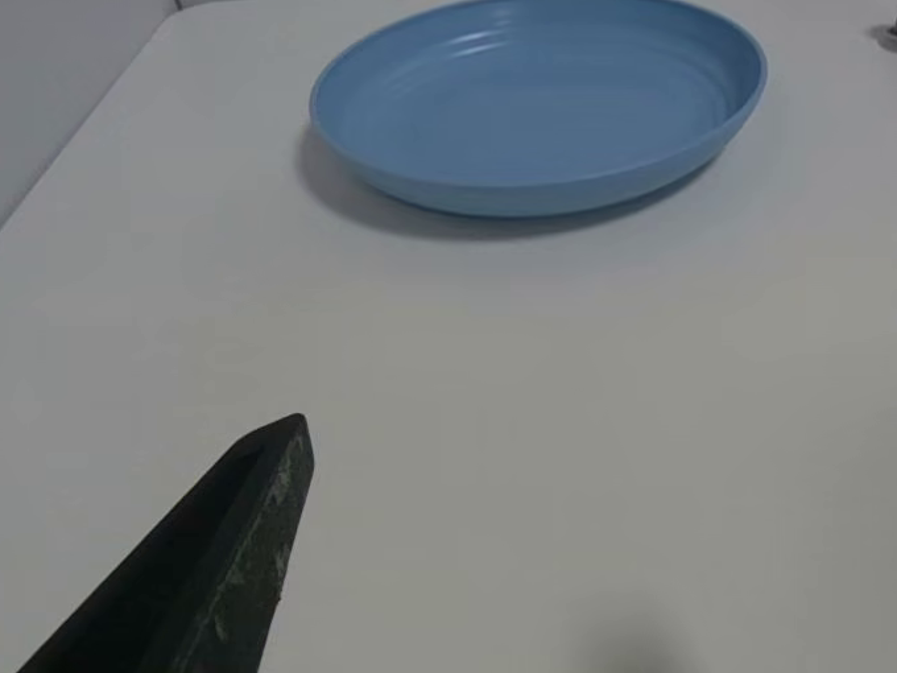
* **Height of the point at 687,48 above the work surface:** 1.6 centimeters
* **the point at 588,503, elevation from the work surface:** 0.0 centimeters
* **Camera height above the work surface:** 18.0 centimeters
